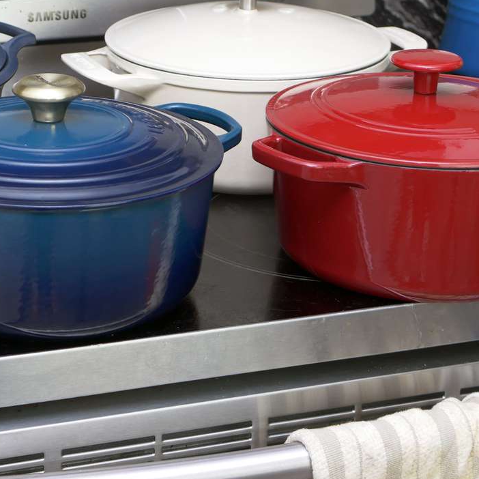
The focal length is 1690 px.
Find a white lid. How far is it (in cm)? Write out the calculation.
Location: (248, 38)
Endpoints: (104, 36), (389, 42)
Apparent span = √((389 - 104)² + (42 - 36)²) = 285 px
Actual span ≈ 27.0 cm
Distance from the camera = focal length × actual span / apparent span = 1690 × 27.0 / 285 = 160.1 cm
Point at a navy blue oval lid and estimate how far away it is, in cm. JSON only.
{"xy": [48, 155], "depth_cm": 132.0}
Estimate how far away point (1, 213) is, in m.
1.28
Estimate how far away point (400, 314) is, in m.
1.39
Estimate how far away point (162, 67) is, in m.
1.56
